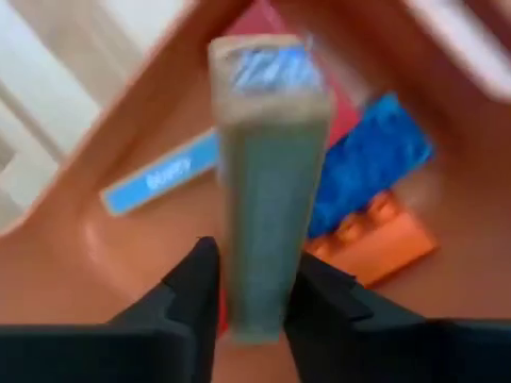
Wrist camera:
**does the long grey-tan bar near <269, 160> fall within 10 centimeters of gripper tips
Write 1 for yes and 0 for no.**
1

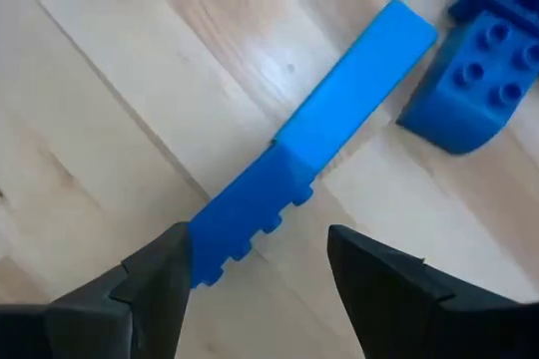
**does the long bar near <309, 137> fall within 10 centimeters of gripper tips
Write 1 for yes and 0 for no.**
1

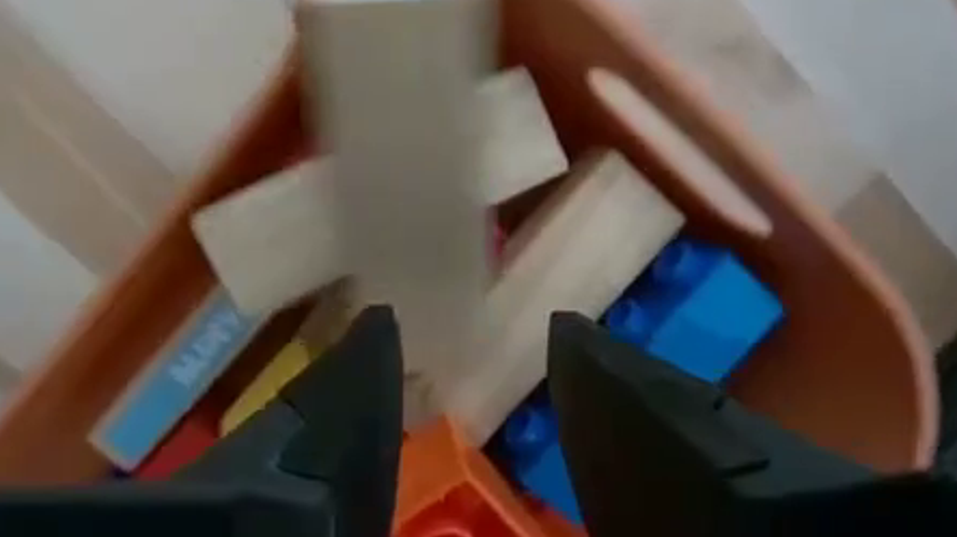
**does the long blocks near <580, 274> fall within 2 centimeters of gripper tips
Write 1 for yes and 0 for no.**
0

